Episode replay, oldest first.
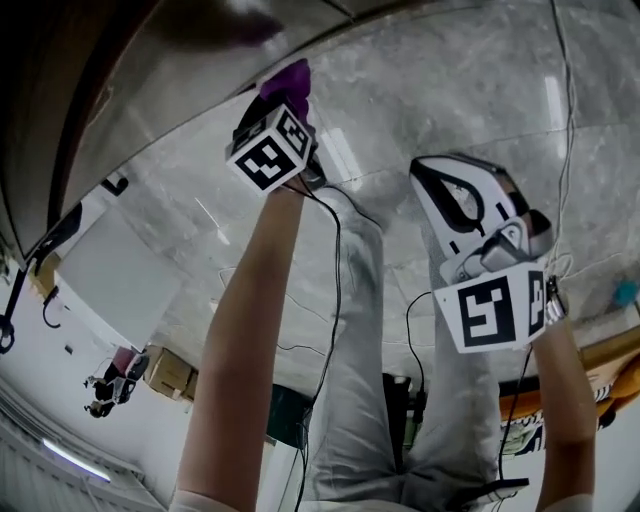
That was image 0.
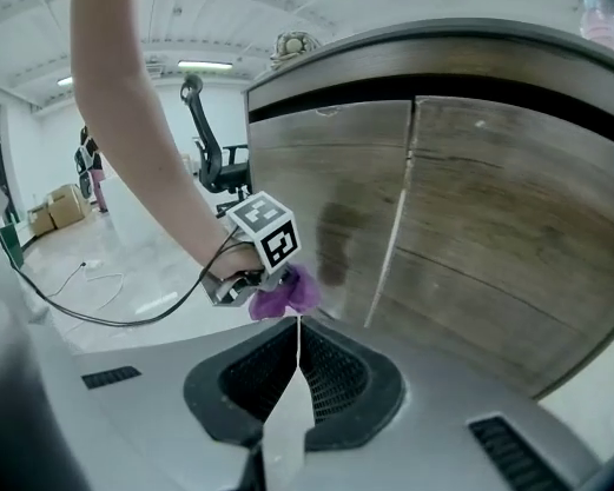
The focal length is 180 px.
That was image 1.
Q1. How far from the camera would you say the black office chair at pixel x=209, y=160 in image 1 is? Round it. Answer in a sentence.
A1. The range from the camera to the black office chair at pixel x=209, y=160 in image 1 is 1.01 m.

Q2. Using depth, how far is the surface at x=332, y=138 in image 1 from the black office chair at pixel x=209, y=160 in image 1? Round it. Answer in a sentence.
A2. A straight line from the surface at x=332, y=138 in image 1 to the black office chair at pixel x=209, y=160 in image 1 would be 1.11 m long.

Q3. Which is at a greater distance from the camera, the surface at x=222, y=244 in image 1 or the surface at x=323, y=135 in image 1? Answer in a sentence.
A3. Between the surface at x=222, y=244 in image 1 and the surface at x=323, y=135 in image 1, the more distant from the lens is the surface at x=323, y=135 in image 1.

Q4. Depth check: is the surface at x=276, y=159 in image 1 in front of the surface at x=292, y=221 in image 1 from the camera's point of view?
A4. No.

